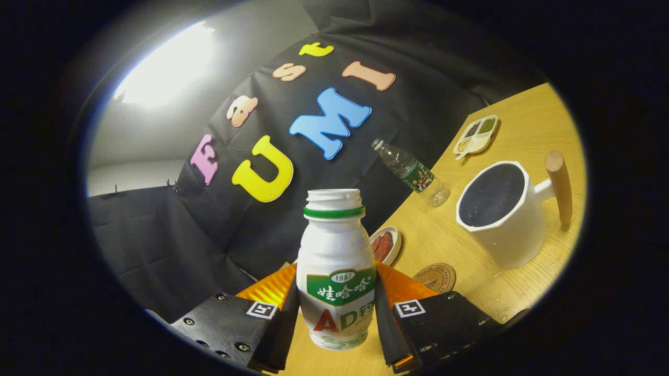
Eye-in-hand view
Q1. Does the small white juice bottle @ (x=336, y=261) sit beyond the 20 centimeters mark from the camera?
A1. No

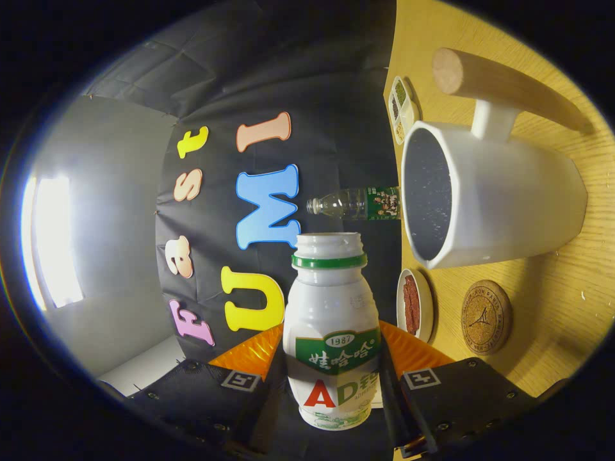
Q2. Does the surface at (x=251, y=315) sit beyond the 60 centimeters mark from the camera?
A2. Yes

